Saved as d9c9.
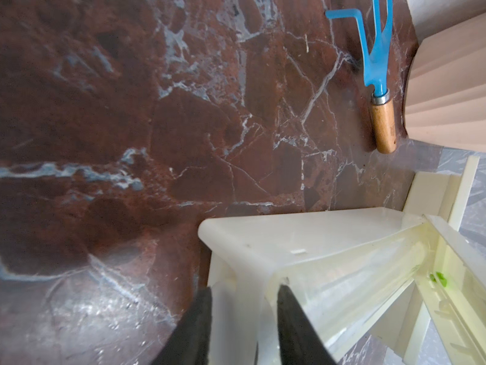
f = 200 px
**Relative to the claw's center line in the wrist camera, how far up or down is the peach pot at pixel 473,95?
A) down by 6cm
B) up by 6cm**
B

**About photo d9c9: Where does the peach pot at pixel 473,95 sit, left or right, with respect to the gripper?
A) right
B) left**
A

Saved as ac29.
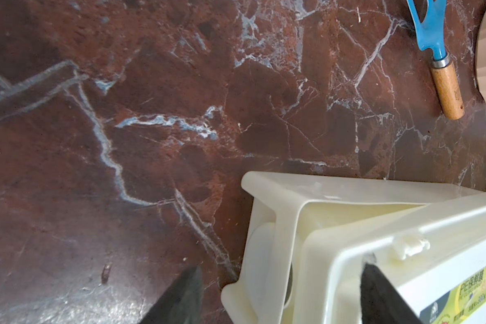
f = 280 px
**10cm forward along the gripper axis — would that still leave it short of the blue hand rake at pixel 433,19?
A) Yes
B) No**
A

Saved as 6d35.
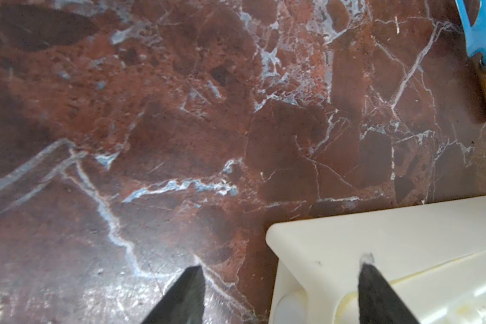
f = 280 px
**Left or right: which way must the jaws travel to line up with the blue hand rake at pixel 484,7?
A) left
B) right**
B

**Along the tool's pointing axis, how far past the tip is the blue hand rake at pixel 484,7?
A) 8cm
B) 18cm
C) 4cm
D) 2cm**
B

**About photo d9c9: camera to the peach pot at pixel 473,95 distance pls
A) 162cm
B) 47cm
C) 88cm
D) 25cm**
D

